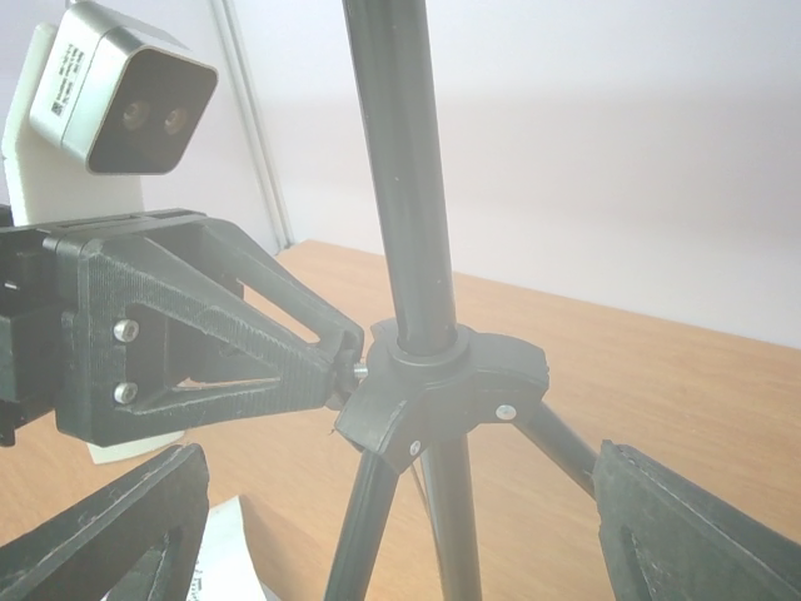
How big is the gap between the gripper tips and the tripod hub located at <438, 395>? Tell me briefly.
I estimate 2 inches.
